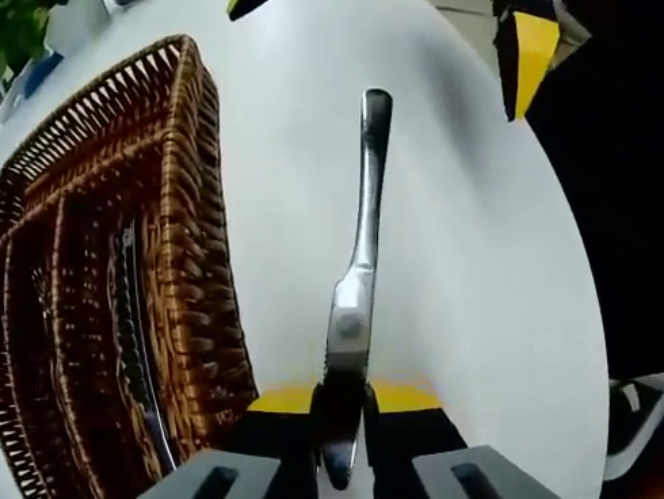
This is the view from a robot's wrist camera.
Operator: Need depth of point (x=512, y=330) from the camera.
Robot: 123 mm
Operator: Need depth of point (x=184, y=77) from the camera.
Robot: 113 mm
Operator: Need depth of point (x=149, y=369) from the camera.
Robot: 118 mm
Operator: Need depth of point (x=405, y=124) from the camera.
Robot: 156 mm
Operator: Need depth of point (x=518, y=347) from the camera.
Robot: 120 mm
